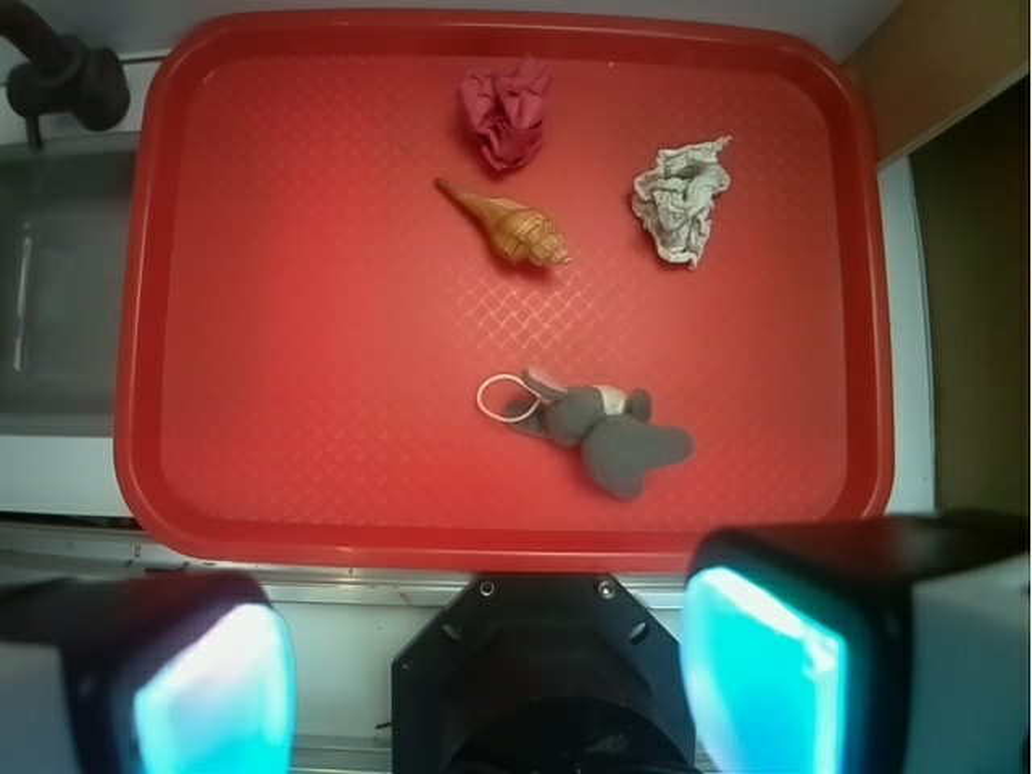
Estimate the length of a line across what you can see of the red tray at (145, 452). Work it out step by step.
True size ≈ 40.2 cm
Edge pixels: (124, 282), (886, 302)
Apparent size = √((886 − 124)² + (302 − 282)²) = 762 px
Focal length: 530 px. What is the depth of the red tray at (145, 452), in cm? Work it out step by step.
Distance from the camera = focal length × true size / apparent size = 530 × 40.2 / 762 = 28.0 cm
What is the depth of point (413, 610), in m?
0.268
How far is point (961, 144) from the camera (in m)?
0.257
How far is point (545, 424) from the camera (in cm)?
27.1
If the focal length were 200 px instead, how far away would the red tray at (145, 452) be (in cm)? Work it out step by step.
Distance from the camera = focal length × true size / apparent size = 200 × 40.2 / 762 = 10.6 cm
